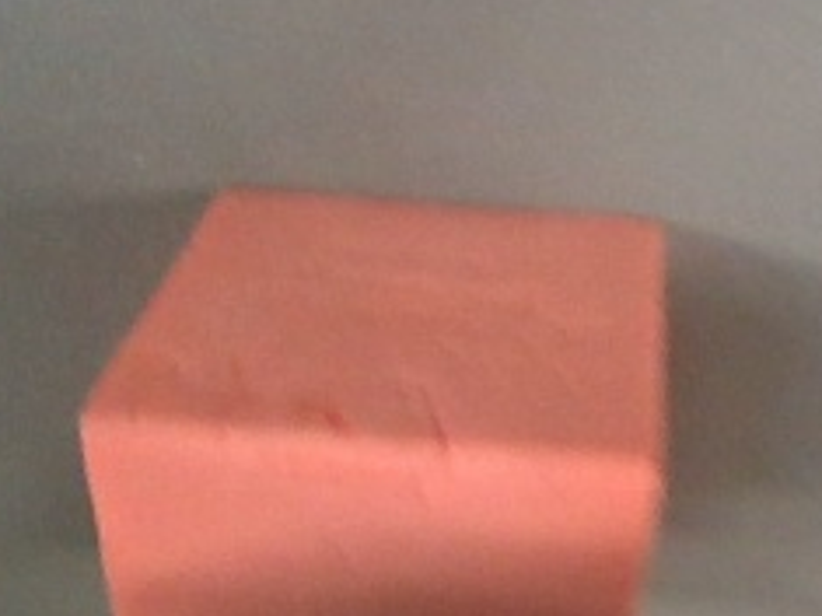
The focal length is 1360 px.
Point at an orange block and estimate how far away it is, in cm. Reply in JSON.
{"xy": [376, 428], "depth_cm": 15.1}
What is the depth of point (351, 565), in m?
0.154
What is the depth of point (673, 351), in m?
0.203
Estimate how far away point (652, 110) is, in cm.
18.7
